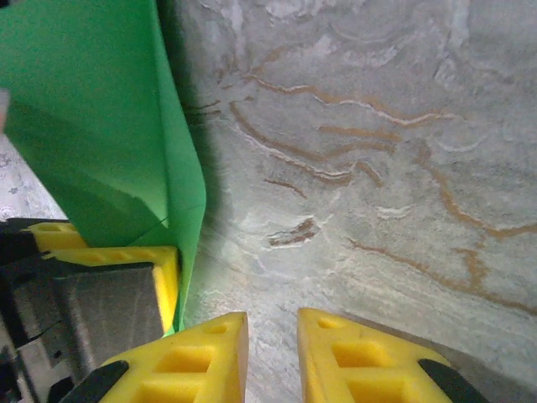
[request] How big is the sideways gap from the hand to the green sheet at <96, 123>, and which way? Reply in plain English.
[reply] To line the gripper up with the green sheet at <96, 123>, it needs to move 3.0 inches left.
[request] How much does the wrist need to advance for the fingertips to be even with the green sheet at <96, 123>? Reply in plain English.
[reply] Counting only the direction the gripper points, the green sheet at <96, 123> is ahead of the jaw tips by 2.8 inches.
